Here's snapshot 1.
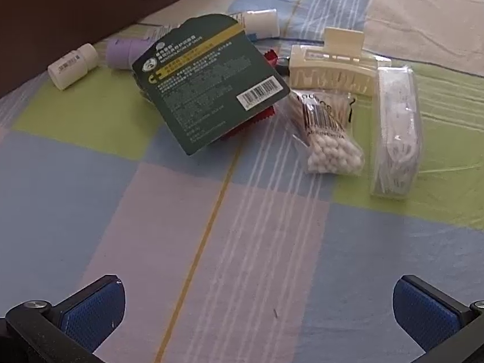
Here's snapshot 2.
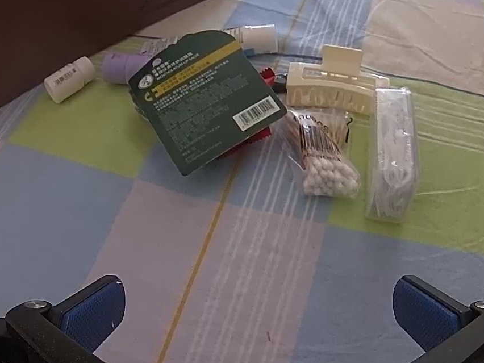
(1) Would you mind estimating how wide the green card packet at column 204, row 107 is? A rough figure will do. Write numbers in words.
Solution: Nine centimetres.
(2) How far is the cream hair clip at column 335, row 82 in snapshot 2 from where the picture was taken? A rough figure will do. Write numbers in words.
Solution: Thirty-four centimetres.
